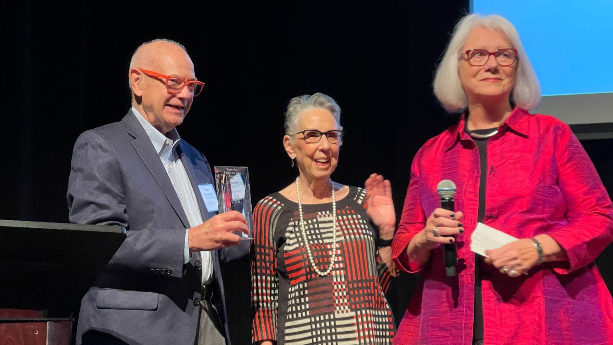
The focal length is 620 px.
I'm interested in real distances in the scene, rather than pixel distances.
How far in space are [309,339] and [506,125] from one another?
107cm

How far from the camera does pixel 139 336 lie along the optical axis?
2107 millimetres

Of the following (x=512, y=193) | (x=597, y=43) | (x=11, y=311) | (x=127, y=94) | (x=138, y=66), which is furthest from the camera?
(x=127, y=94)

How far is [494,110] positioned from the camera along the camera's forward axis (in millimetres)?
2158

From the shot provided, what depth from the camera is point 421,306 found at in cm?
212

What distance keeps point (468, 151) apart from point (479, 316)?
0.56m

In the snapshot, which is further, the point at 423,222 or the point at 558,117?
the point at 558,117

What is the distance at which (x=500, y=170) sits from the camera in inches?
79.5

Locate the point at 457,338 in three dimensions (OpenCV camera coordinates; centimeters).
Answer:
(47, 52, 194)

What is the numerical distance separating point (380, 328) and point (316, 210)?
0.54 metres

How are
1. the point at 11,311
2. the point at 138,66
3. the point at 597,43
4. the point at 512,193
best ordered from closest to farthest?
1. the point at 11,311
2. the point at 512,193
3. the point at 138,66
4. the point at 597,43

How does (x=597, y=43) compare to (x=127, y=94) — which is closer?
(x=597, y=43)

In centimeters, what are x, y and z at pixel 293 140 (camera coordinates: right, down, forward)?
(-6, -14, 270)

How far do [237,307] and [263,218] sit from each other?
145 centimetres

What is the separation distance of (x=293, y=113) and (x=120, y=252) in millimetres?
996

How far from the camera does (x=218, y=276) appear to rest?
243cm

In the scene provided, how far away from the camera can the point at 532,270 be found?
75.7 inches

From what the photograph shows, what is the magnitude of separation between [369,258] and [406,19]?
5.61 feet

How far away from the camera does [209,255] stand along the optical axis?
2410mm

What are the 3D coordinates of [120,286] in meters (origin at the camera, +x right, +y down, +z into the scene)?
(-0.65, 0.40, 2.16)

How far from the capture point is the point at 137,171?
90.4 inches

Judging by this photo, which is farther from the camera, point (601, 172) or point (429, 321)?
point (601, 172)

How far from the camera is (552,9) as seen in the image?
124 inches
